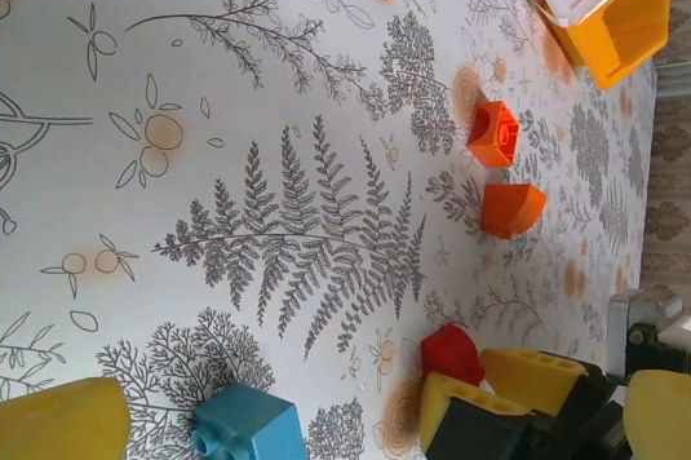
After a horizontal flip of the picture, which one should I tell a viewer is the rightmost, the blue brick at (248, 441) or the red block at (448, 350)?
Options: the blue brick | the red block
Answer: the blue brick
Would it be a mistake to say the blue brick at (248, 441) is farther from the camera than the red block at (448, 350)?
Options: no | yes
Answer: yes
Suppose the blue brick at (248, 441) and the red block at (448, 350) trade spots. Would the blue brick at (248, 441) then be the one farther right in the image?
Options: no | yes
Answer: yes
